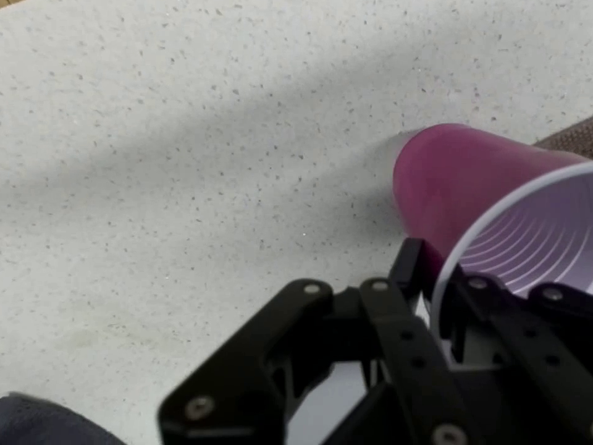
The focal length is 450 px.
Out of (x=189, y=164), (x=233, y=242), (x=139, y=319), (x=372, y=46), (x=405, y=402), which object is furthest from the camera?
(x=139, y=319)

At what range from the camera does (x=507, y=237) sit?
21.2 centimetres

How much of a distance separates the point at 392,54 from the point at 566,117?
10.3cm

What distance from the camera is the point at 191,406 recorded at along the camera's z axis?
0.281 ft

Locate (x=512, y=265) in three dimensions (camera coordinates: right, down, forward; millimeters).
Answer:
(103, 21, 207)

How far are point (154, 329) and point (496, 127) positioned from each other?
276 mm

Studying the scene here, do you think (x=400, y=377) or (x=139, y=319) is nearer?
(x=400, y=377)

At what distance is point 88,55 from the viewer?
25.7 centimetres

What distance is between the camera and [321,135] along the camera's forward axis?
0.26 metres

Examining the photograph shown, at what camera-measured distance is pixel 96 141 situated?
281mm

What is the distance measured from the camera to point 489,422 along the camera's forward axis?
0.258 ft

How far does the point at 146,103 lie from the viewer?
0.871 ft

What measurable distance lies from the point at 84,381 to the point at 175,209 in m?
0.19

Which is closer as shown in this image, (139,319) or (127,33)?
(127,33)

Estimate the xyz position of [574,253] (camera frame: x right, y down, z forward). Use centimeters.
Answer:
(11.8, 1.3, 18.2)

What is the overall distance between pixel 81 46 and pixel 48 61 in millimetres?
22

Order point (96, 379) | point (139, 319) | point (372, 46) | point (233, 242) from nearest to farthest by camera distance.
1. point (372, 46)
2. point (233, 242)
3. point (139, 319)
4. point (96, 379)

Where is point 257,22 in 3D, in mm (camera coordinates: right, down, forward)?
(-20, -104, 236)

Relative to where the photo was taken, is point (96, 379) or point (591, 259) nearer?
point (591, 259)

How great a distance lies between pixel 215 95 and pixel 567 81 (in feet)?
0.63

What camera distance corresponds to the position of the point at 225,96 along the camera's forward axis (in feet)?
0.84

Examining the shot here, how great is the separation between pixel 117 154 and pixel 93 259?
8.4 cm

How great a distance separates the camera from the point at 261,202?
0.29m
